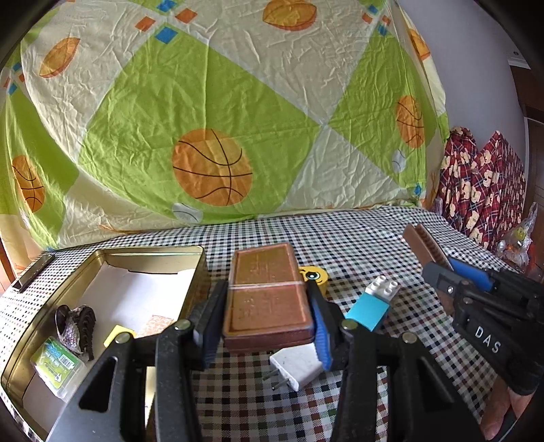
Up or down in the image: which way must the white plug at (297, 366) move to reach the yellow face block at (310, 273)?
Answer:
up
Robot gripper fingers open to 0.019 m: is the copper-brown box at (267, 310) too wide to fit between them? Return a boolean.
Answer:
true
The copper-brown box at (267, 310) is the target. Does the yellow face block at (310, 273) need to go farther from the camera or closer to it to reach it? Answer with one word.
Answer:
closer
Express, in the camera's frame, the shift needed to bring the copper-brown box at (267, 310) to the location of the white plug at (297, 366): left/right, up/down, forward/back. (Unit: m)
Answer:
right: 0.024 m, down: 0.068 m and forward: 0.043 m
